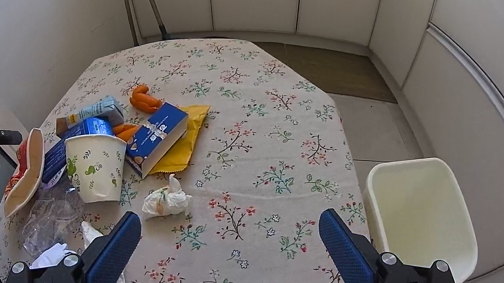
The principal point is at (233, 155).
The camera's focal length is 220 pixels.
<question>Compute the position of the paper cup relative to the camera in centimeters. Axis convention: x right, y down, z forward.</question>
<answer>(-16.0, 0.8, 22.9)</answer>
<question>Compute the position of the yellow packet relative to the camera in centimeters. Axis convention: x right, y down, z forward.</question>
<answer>(-7.0, 1.0, 27.9)</answer>
